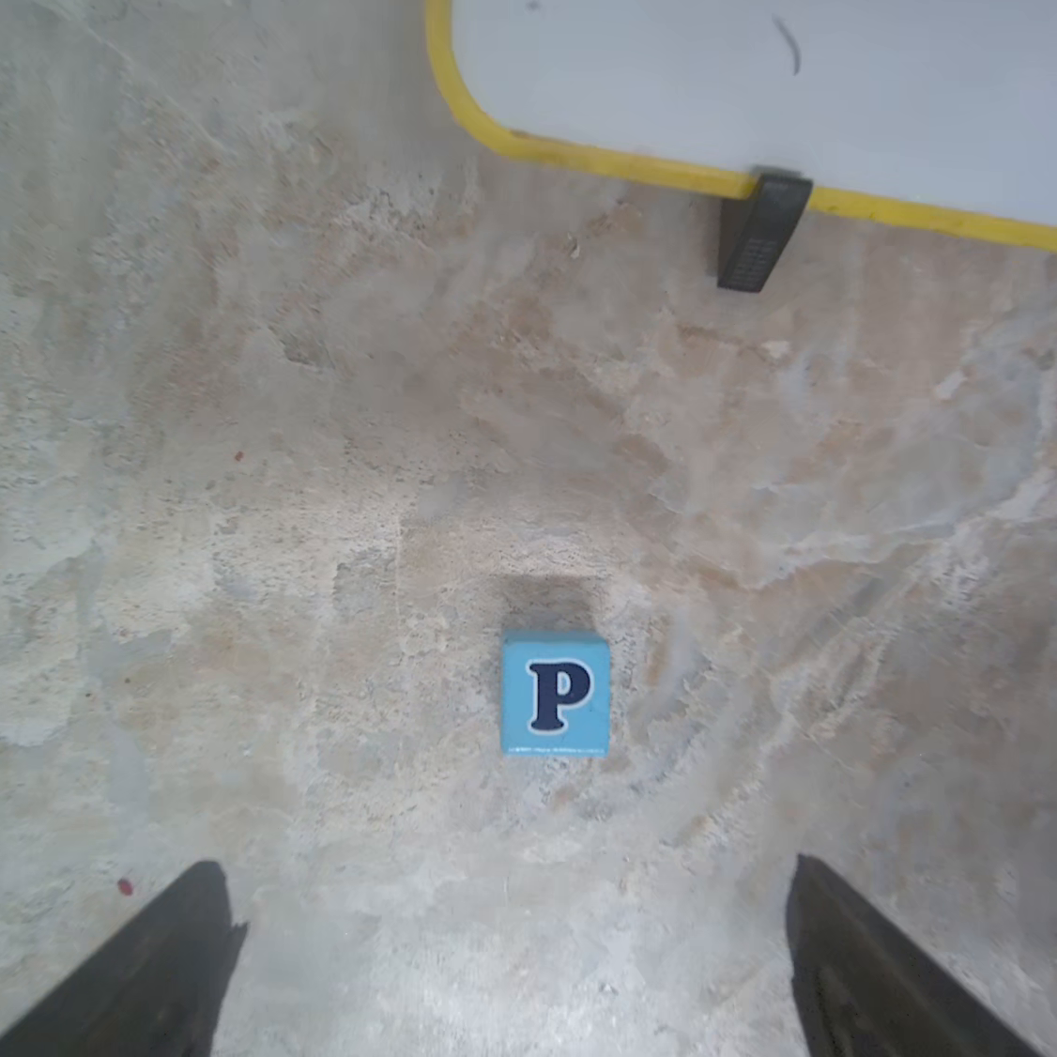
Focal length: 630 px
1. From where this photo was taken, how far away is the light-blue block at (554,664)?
6.3 in
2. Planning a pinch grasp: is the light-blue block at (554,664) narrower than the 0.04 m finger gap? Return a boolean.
true
